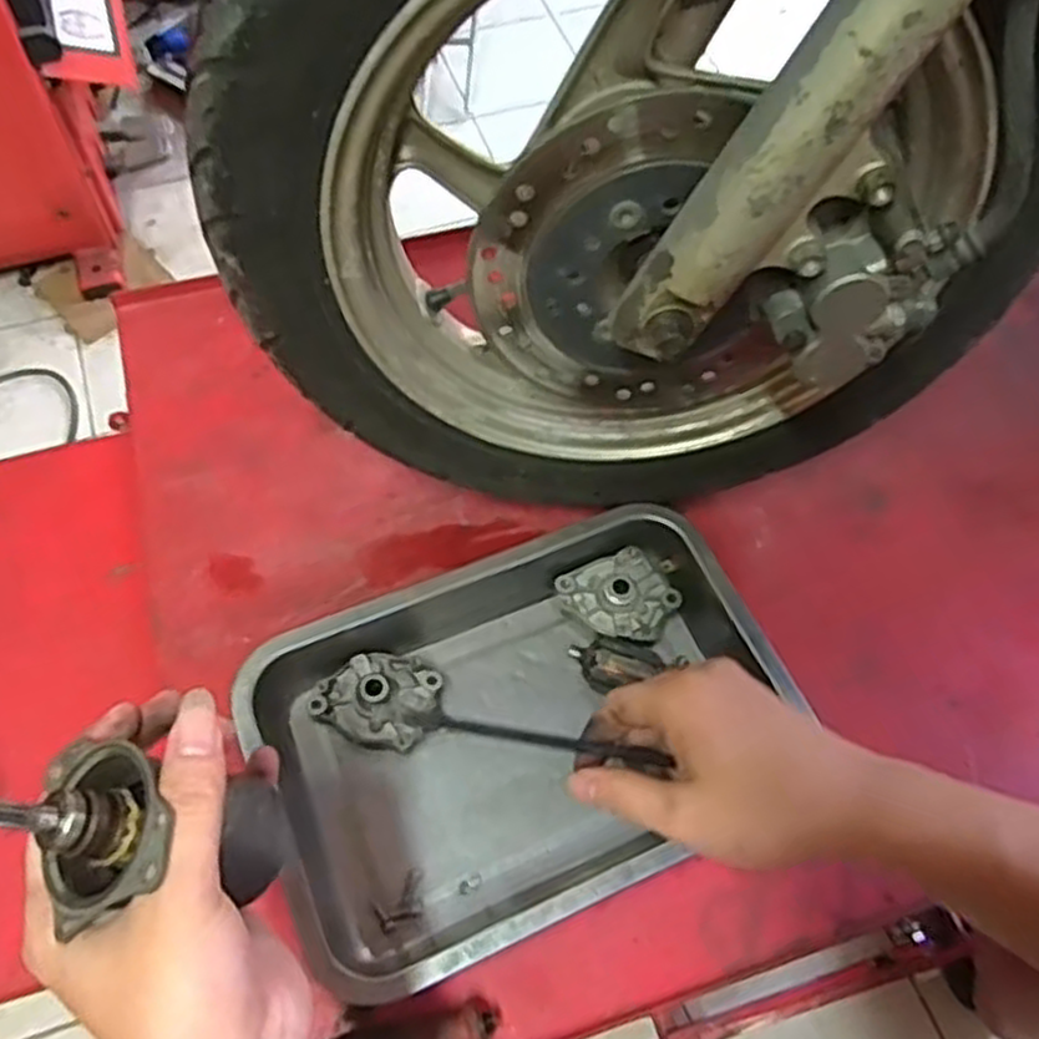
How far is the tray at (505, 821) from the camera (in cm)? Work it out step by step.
Edge pixels: (281, 881), (767, 638)
Physical span ≈ 33.1 cm
Apparent span = √((767 - 281)² + (881 - 638)²) = 543 px
Focal length ≈ 920 px
Depth = focal length · physical span / apparent span = 920 · 33.1 / 543 = 56.1 cm
